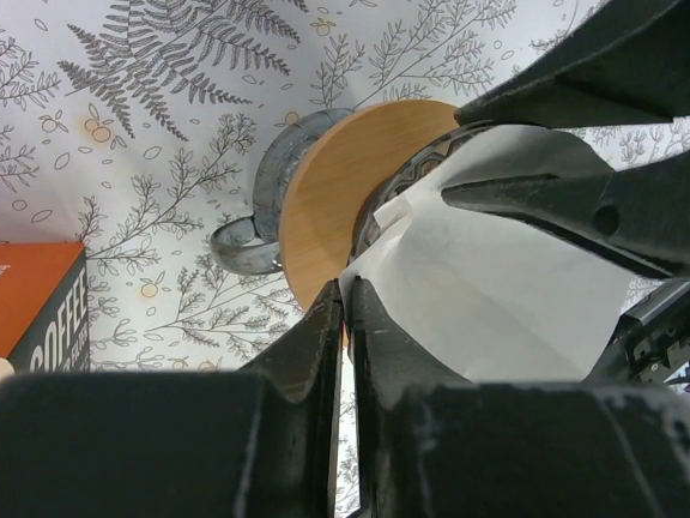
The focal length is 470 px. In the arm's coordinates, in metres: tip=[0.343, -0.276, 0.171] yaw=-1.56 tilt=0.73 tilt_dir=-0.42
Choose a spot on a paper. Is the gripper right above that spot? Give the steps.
Paper: at (502, 299)
Where the gripper would land: (307, 256)
Error right in the image ≈ 0.058 m
Error up in the image ≈ -0.009 m
Image right, in the arm's axes = (cos(yaw), sin(yaw)) = (cos(-1.56), sin(-1.56)) = (0.011, -1.000)
Image up, in the arm's axes = (-sin(yaw), cos(yaw)) = (1.000, 0.011)
Move = error right × image right + error up × image up = 0.058 × (0.011, -1.000) + (-0.009) × (1.000, 0.011) = (-0.008, -0.058) m
Goal = tip + move = (0.343, -0.276) + (-0.008, -0.058) = (0.335, -0.334) m
Distance to move = √((-0.008)² + (-0.058)²) = 0.059 m
Lined up (within 0.02 m)? 0.059 ≥ 0.02, so no
